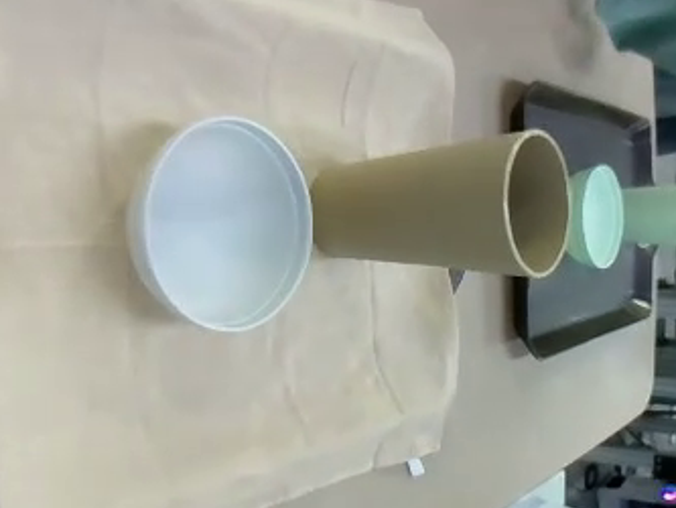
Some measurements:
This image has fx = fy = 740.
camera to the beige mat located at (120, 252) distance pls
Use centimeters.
40.7 centimeters
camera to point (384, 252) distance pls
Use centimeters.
46.6 centimeters
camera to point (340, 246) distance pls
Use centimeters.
49.2 centimeters
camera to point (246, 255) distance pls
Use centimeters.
44.4 centimeters
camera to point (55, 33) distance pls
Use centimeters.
36.6 centimeters
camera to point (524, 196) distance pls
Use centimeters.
45.8 centimeters
